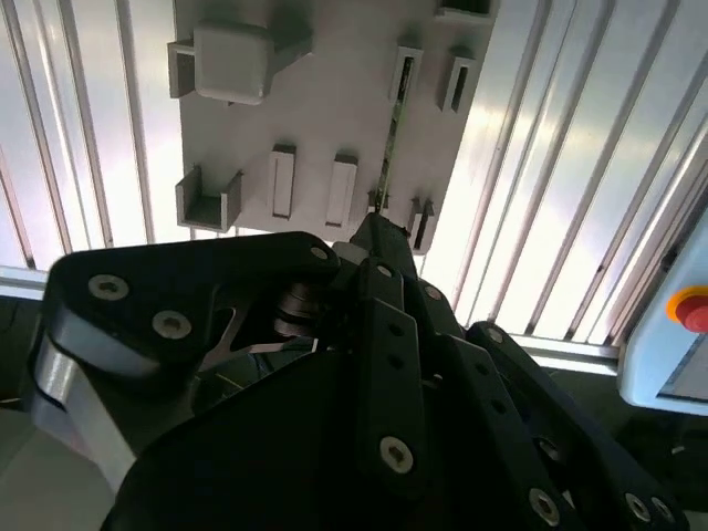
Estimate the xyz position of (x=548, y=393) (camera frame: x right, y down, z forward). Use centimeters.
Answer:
(4.7, 3.2, 10.5)

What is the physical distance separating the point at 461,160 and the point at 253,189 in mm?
164

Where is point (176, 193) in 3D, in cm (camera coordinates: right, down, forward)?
(-12.6, -5.0, 31.4)

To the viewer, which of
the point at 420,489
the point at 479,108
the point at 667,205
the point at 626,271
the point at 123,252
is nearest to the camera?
the point at 420,489

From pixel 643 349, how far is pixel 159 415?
0.425 metres

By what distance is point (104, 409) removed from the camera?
6.8cm

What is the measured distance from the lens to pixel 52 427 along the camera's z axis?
8.3cm

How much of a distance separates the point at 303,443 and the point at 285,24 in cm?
28.8

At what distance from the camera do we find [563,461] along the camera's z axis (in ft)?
0.311

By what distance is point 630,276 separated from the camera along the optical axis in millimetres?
382

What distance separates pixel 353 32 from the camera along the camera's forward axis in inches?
11.31

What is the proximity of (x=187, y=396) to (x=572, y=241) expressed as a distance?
0.365 m

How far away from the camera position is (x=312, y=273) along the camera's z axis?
111 millimetres

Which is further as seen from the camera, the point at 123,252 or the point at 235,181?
the point at 235,181

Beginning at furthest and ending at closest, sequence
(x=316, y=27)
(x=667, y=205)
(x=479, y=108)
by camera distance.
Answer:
1. (x=667, y=205)
2. (x=479, y=108)
3. (x=316, y=27)

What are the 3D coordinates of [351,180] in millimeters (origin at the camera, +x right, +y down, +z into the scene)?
(-1, -61, 330)

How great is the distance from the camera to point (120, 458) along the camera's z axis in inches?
2.59

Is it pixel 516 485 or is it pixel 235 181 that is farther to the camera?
pixel 235 181

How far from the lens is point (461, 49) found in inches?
11.36

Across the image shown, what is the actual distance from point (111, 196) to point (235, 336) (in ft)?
1.048

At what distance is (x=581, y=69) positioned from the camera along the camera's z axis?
29.8cm

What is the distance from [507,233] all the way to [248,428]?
33.8cm

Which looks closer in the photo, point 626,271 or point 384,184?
point 384,184
